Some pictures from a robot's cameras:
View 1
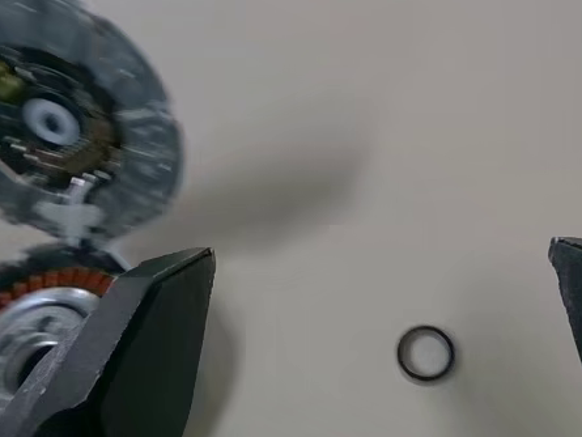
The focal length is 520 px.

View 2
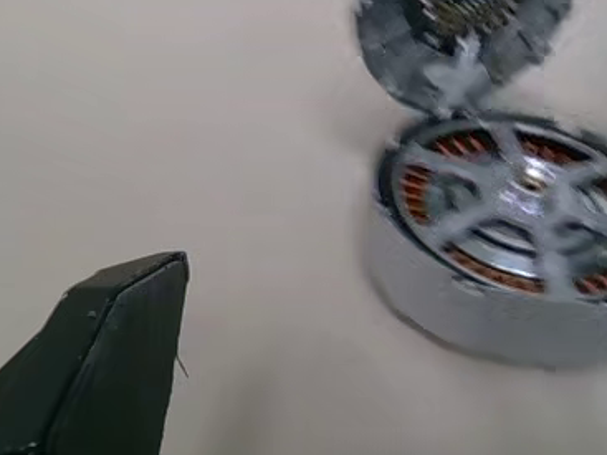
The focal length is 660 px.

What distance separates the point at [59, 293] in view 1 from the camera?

It's about 19.3 cm away.

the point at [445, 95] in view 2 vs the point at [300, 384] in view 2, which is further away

The point at [445, 95] in view 2, it's more distant.

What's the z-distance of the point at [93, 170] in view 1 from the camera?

The point at [93, 170] in view 1 sits about 18.3 cm away.

